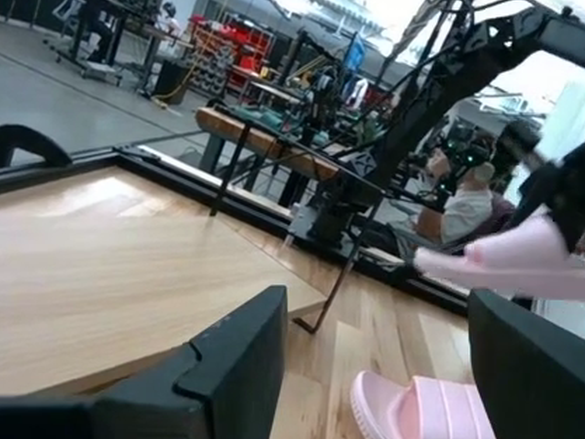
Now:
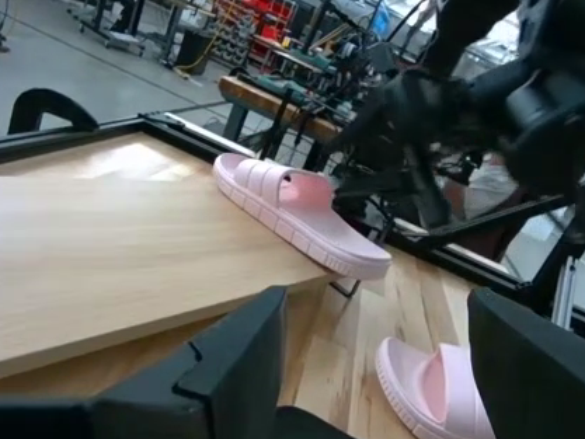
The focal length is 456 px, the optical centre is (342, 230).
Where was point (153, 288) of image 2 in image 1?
[123, 329]
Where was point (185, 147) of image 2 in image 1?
[160, 181]
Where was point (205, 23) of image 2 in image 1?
[183, 53]
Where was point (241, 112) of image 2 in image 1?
[219, 143]
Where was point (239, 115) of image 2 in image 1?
[216, 146]
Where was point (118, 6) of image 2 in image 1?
[95, 36]
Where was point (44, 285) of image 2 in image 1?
[9, 330]
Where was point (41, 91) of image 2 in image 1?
[13, 127]
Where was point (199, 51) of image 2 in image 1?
[177, 81]
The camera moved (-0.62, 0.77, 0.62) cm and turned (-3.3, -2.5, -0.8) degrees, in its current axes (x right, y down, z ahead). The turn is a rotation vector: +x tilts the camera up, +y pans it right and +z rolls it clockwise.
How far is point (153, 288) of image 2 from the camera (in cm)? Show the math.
In image 1: (123, 329)
Lens distortion: small
With the camera's turn undone = (123, 329) rotated by (3.3, 2.5, 0.8) degrees = (148, 297)
Shift in y = 297 - 288 = 9 px, too small to triangulate
Depth ~ 32.2 cm
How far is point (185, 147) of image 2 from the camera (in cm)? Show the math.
In image 1: (160, 181)
Lens distortion: small
With the camera's turn undone = (160, 181) rotated by (3.3, 2.5, 0.8) degrees = (182, 153)
Shift in y = 153 - 147 = 6 px, too small to triangulate
Depth ~ 75.0 cm
